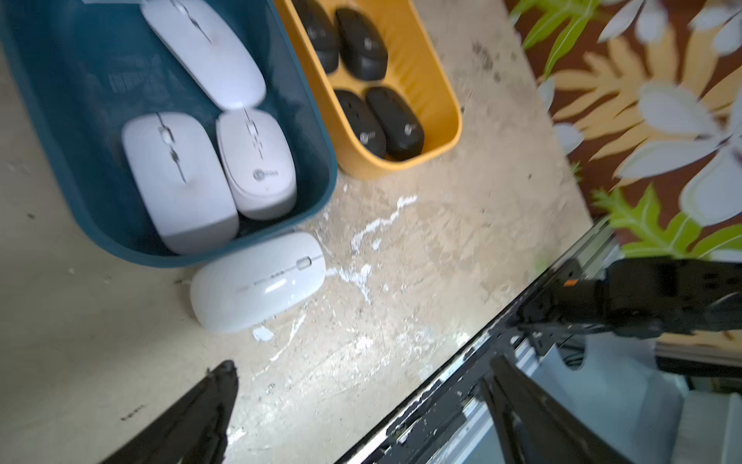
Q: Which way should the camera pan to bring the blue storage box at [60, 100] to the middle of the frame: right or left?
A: Left
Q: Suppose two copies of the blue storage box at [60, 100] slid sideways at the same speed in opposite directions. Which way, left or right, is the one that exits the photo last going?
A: Right
